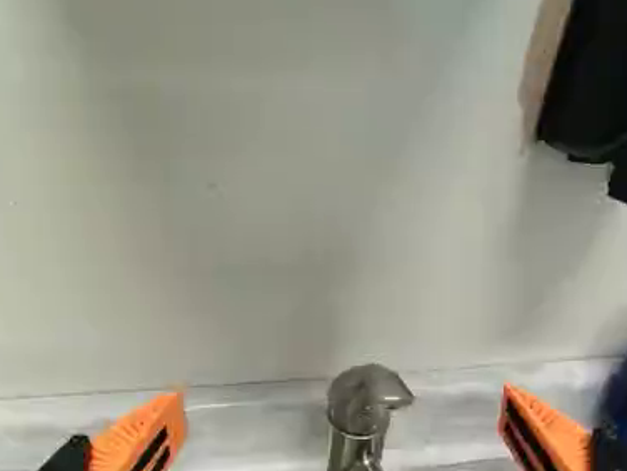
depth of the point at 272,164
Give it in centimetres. 31.3 cm from the camera.
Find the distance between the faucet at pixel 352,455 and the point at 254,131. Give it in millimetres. 246 mm
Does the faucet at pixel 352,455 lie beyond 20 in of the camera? No.
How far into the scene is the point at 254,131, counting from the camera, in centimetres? It's about 30.3 cm away.
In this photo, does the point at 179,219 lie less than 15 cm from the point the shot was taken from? No.
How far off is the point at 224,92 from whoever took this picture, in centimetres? About 29.2 cm.
